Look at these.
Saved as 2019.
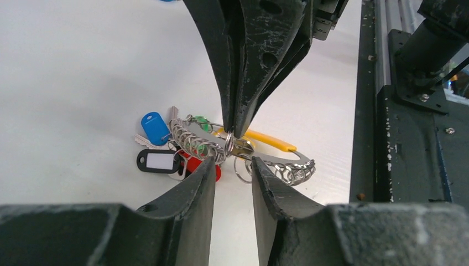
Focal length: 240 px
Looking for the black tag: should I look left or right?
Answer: left
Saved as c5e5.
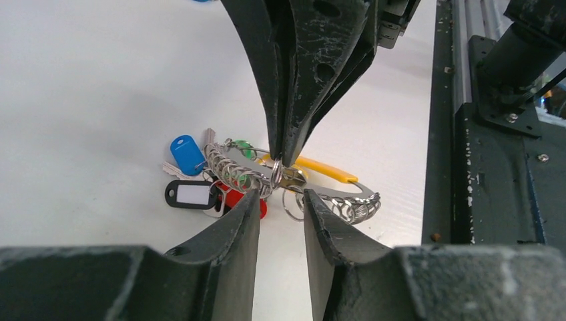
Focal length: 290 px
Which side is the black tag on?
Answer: left
